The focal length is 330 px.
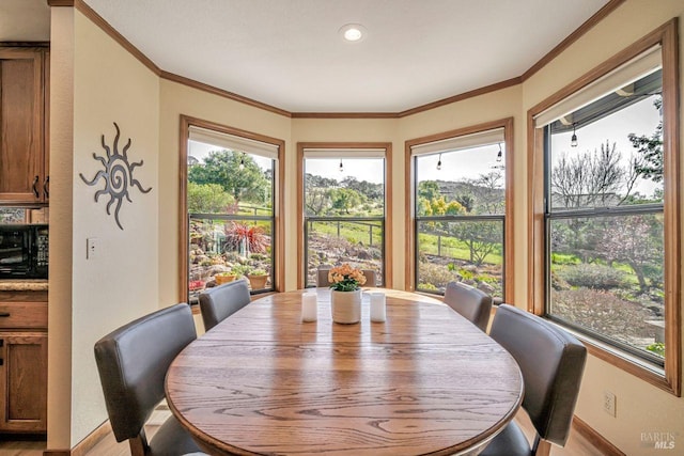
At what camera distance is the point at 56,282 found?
72.3 inches

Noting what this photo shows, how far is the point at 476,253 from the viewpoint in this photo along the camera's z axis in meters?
3.08

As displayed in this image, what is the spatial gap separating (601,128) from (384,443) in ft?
7.77

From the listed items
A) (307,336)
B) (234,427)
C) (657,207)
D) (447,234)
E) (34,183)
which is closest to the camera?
(234,427)

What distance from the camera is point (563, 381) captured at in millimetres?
1028

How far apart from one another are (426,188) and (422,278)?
0.94 m

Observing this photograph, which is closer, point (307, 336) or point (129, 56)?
point (307, 336)

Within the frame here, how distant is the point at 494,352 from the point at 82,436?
231 cm

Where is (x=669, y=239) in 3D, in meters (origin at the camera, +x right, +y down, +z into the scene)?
(1.55, 0.06, 1.54)

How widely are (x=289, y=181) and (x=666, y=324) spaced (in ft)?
9.95

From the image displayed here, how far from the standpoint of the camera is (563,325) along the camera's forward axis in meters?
2.35

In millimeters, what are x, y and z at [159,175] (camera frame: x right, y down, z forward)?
(-1493, -429, 2670)

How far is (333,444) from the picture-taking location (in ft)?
2.33

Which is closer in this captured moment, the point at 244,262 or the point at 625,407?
the point at 625,407

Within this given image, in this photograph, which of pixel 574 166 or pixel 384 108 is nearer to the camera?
pixel 574 166

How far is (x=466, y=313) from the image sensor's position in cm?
183

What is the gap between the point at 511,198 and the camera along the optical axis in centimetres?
281

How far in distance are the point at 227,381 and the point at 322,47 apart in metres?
2.16

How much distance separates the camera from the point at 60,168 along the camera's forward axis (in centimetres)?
186

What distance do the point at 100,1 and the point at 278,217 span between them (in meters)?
2.10

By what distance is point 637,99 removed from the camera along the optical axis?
1.83 meters

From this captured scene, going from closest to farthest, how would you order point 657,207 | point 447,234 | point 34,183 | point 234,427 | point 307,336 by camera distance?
point 234,427, point 307,336, point 657,207, point 34,183, point 447,234

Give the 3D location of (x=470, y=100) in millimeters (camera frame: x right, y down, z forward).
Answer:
(1189, -1174, 3008)
